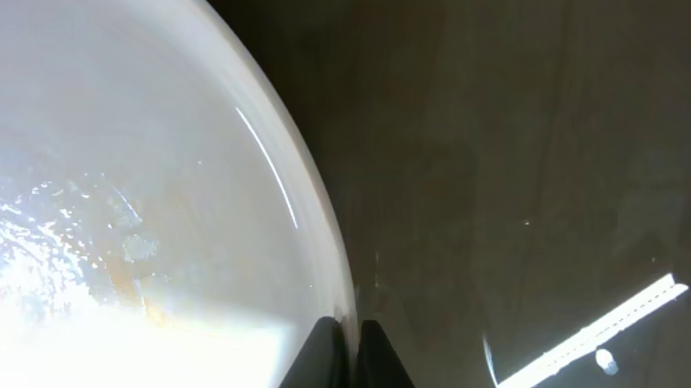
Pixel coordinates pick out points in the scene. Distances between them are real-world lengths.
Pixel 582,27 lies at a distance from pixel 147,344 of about 127 mm.
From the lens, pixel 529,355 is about 119 mm away.
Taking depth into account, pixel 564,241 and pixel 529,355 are 32 mm apart.
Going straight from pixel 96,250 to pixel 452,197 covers 87 mm.
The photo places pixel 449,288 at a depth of 114 mm.
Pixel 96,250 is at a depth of 109 mm.
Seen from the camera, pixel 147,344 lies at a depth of 115 mm.
